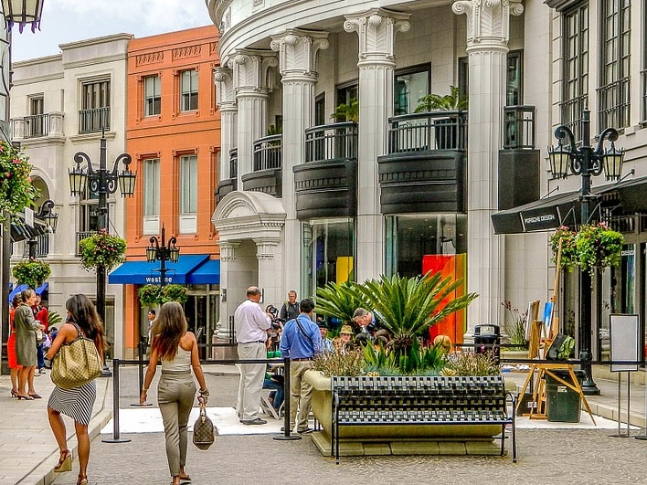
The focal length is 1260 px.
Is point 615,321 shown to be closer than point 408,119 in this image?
Yes

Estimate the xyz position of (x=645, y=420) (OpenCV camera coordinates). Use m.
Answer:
(4.17, 2.31, 16.25)

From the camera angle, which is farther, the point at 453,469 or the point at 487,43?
the point at 487,43

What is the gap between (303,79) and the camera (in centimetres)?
3213

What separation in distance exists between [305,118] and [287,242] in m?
3.24

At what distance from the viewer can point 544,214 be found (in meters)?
23.6

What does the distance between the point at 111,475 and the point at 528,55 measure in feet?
59.9

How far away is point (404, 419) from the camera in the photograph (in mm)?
13160

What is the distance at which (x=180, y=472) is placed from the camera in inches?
455

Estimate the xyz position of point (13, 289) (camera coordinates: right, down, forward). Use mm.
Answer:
(-11627, 1746, 47147)

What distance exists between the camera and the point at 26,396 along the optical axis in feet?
65.8

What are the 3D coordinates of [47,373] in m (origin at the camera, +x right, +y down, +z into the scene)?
(-6.14, 2.91, 28.06)

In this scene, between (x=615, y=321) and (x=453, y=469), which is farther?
(x=615, y=321)

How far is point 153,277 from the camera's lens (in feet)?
142

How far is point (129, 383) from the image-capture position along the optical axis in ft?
86.3

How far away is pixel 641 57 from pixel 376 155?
8558 millimetres

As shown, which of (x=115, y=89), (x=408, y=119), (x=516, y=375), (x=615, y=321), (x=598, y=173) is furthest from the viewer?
(x=115, y=89)

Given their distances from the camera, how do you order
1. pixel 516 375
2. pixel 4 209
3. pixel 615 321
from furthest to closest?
pixel 516 375
pixel 615 321
pixel 4 209

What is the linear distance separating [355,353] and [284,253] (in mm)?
18646

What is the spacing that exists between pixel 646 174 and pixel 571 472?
10908 millimetres

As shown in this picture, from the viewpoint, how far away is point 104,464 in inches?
517

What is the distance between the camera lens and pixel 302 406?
15668 mm

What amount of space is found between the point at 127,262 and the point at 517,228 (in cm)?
2360
